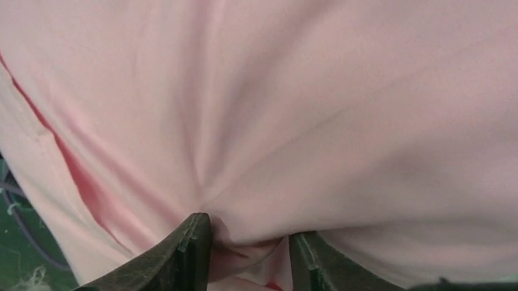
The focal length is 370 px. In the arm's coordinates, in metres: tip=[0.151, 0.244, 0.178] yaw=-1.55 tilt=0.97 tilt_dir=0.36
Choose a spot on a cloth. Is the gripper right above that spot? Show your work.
Cloth: at (377, 108)
Going straight down, the gripper lands at: (249, 221)
Error right in the image ≈ 0.052 m
Error up in the image ≈ 0.040 m
Image right, in the arm's axes = (cos(yaw), sin(yaw)) = (cos(-1.55), sin(-1.55)) = (0.021, -1.000)
Image up, in the arm's axes = (-sin(yaw), cos(yaw)) = (1.000, 0.021)
Move = error right × image right + error up × image up = 0.052 × (0.021, -1.000) + 0.040 × (1.000, 0.021) = (0.041, -0.051) m
Target = tip + move = (0.151, 0.244) + (0.041, -0.051) = (0.192, 0.193) m
Distance to move = √(0.041² + (-0.051)²) = 0.065 m
Lined up (within 0.02 m)? 0.065 ≥ 0.02, so no
